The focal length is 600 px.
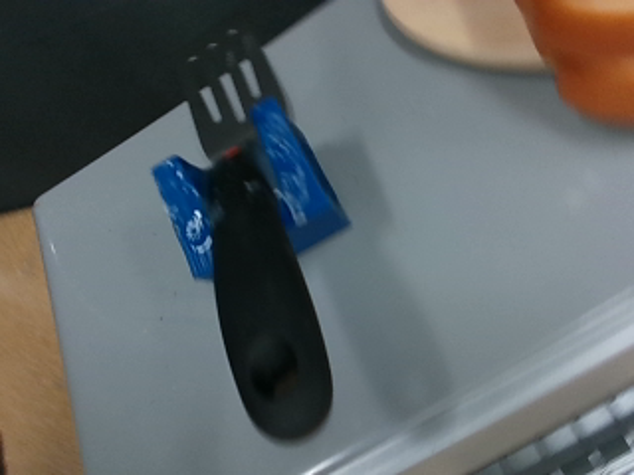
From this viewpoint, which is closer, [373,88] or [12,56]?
[373,88]

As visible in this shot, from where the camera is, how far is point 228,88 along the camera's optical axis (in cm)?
27.2

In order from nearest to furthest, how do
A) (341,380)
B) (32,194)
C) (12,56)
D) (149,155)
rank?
(341,380) < (149,155) < (12,56) < (32,194)

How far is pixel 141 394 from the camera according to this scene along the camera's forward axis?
0.740 ft

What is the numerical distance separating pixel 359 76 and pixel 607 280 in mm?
124

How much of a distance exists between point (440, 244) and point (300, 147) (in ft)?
0.192

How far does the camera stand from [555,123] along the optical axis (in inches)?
8.15

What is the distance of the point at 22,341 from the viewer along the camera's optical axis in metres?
0.584

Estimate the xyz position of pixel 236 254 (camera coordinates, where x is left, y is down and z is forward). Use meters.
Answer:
(0.025, 0.005, 0.165)

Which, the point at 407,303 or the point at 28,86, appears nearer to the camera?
the point at 407,303

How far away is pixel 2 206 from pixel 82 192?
0.449 metres

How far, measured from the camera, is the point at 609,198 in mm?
191

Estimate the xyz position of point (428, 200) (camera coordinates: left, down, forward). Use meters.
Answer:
(-0.036, -0.013, 0.214)

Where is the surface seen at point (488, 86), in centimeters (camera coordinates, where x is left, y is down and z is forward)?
(-5.9, -5.5, 22.3)

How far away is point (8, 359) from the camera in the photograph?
58.1cm

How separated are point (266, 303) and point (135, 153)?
0.510 feet

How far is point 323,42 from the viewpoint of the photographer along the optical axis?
26.2cm

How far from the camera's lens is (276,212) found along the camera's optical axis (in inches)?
6.93

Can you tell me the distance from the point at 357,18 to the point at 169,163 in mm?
113

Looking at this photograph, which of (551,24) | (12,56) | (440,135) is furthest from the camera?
(12,56)

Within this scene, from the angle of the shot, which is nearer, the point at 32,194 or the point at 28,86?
the point at 28,86

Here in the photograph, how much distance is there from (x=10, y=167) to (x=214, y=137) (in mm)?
424

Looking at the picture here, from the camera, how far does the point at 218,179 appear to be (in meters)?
0.195
